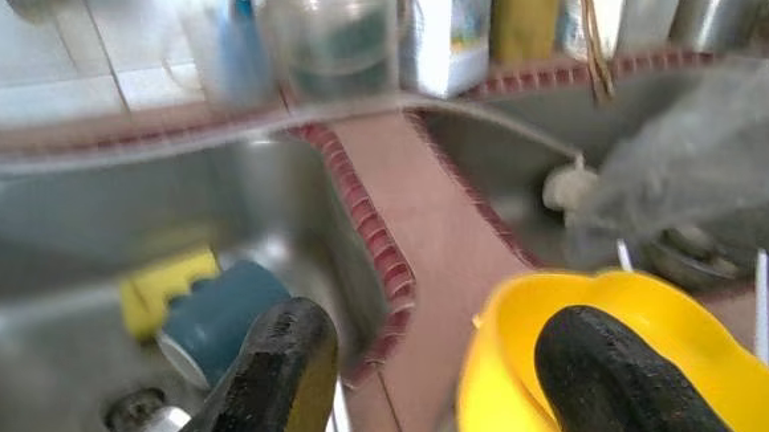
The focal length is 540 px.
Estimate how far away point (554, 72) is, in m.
0.55
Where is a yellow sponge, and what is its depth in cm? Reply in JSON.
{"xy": [165, 282], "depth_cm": 51.5}
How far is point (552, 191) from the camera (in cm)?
59.5
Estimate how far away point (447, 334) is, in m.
0.27
